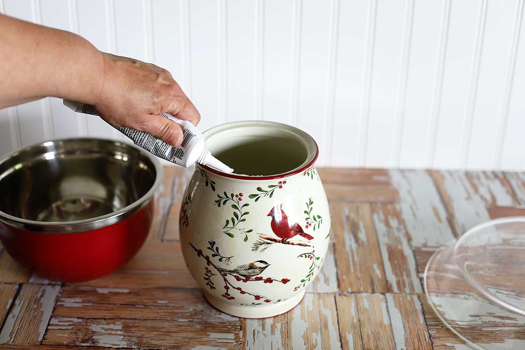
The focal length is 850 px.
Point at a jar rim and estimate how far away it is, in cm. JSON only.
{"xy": [270, 124], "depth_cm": 88.4}
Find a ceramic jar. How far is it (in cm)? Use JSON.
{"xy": [257, 218], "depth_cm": 80.1}
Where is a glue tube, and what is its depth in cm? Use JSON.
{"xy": [161, 147], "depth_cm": 79.9}
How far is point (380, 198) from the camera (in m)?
1.106
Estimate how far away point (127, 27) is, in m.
1.080
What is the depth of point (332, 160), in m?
1.183
